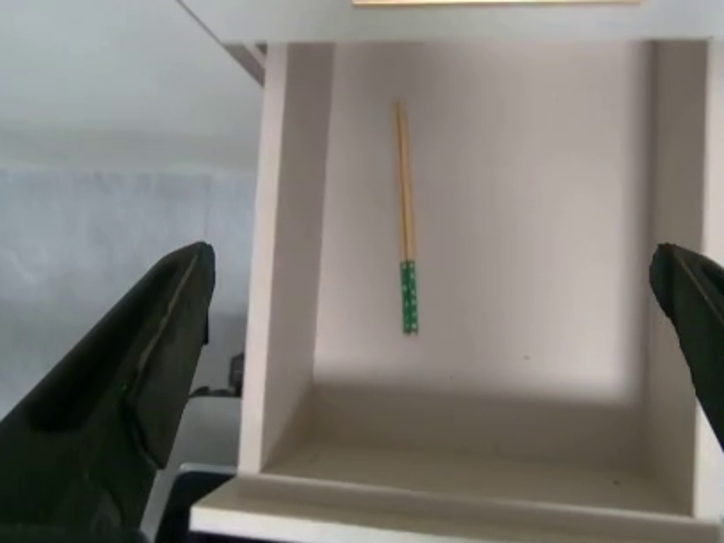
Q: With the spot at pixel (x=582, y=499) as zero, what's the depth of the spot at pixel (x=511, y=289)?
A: 13.6 centimeters
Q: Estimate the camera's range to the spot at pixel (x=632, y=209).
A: 52.7 centimeters
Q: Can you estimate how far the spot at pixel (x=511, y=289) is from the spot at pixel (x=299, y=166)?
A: 23.0 centimeters
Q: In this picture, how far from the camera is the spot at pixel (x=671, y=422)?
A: 44.2 centimeters
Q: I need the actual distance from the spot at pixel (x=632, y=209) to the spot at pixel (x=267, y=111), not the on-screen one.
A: 33.9 centimeters
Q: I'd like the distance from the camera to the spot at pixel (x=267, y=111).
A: 47.0 centimeters
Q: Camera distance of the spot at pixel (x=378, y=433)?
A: 57.0 centimeters
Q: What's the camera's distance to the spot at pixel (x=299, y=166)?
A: 51.9 centimeters
